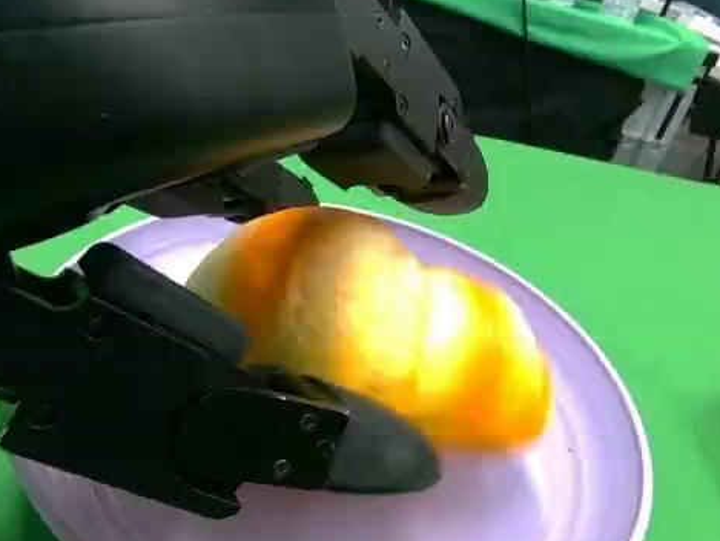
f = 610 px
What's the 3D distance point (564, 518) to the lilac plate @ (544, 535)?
0.9 cm.
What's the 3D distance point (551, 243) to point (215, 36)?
32.0 cm.
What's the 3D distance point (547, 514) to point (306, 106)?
15.2 cm.
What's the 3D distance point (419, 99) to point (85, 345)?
8.4 cm.
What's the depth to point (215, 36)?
7.1 cm.
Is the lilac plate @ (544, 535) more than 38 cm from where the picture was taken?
No.
